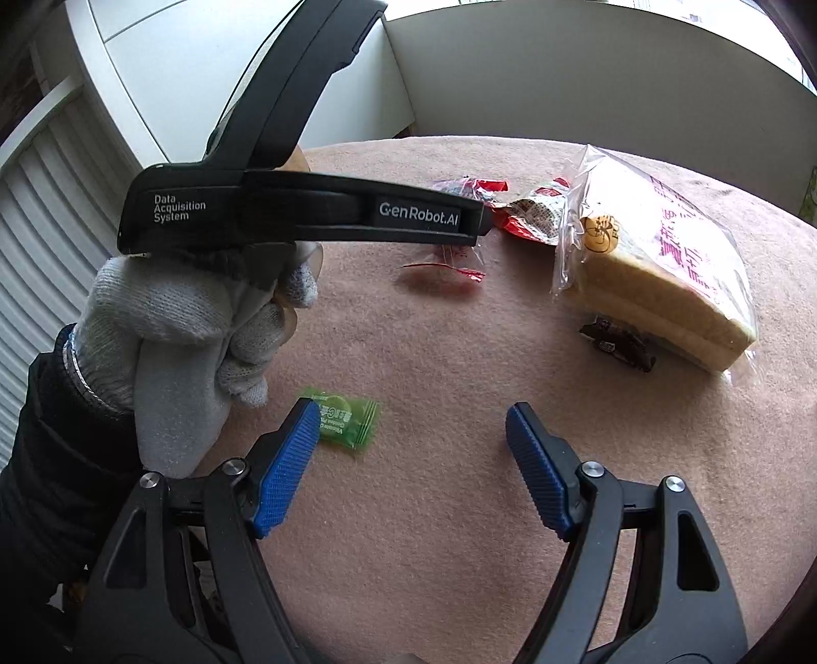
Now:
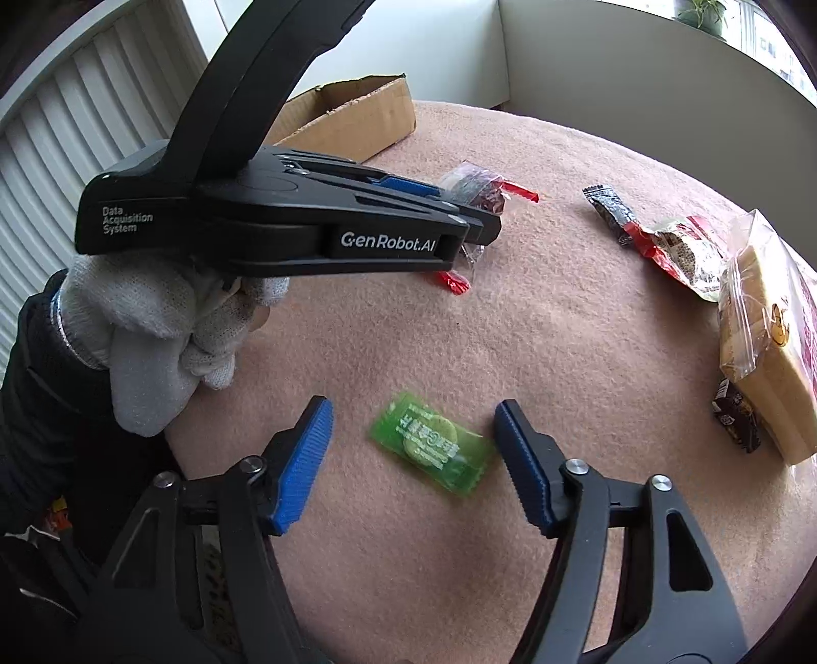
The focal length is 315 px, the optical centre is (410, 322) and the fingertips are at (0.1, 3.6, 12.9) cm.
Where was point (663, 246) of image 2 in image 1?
[518, 214]
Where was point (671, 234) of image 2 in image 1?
[523, 200]
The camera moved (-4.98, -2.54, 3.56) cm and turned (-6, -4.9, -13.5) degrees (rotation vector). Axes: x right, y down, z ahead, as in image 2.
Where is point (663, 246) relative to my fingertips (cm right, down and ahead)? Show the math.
Match in image 1: (518, 214)
Lens distortion: too large to triangulate
Estimated depth ~ 14.2 cm
Right of the camera ~ 15.5 cm
Down from the camera ~ -4.6 cm
From the fingertips = (right, down, depth) - fingertips = (15.5, -4.6, 14.2) - (0.1, 3.6, 12.9) = (15.4, -8.2, 1.3) cm
Would closing now pinch that exact spot? no
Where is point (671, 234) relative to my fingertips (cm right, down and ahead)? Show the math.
Match in image 1: (523, 200)
Lens distortion: too large to triangulate
Estimated depth ~ 13.9 cm
Right of the camera ~ 16.2 cm
Down from the camera ~ -5.5 cm
From the fingertips = (right, down, depth) - fingertips = (16.2, -5.5, 13.9) - (0.1, 3.6, 12.9) = (16.1, -9.1, 1.0) cm
Would closing now pinch that exact spot? no
